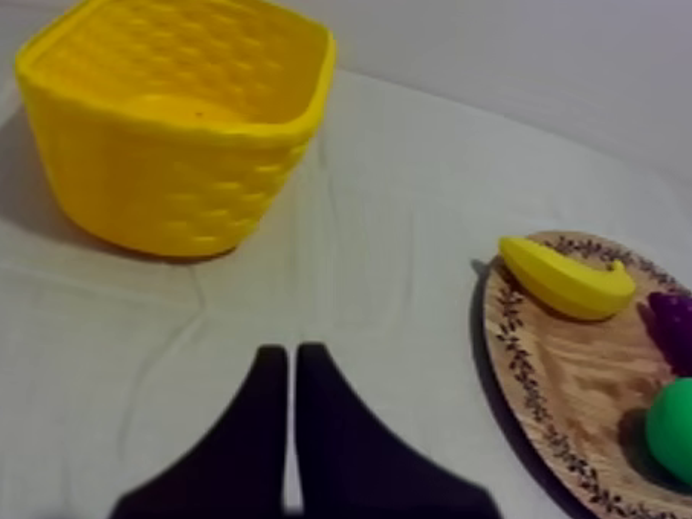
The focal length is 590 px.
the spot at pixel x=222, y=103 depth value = 51.1 centimeters
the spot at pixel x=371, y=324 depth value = 39.1 centimeters
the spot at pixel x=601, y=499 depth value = 32.3 centimeters
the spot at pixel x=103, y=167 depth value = 31.0 centimeters
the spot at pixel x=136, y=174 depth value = 31.2 centimeters
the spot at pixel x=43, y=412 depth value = 26.9 centimeters
